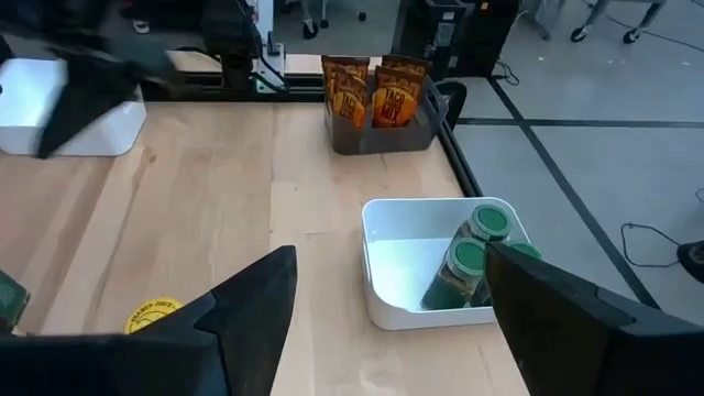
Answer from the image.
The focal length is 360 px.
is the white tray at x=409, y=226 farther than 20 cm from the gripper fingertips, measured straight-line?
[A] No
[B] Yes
B

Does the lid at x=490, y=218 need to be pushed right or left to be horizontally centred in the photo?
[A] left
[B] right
A

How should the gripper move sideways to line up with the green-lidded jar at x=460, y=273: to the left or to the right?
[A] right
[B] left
A

